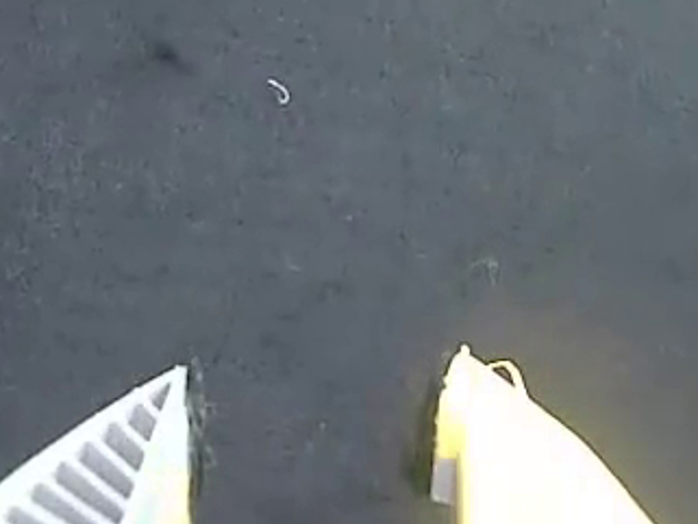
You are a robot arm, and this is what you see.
From the surface at 216,498 to the surface at 583,422 it is 100 mm.
Measured from the camera, the surface at 166,25 is 236 mm away.
The surface at 296,242 lies at roughly 240 mm from the camera.
The distance from the camera to the surface at 216,498 comes out to 223 mm.
The surface at 166,25 and the surface at 296,242 sit about 61 mm from each other.
From the viewpoint of this photo, the surface at 118,257 is 224 mm away.
The Euclidean distance from the surface at 277,475 to the surface at 118,257 measures 62 mm.
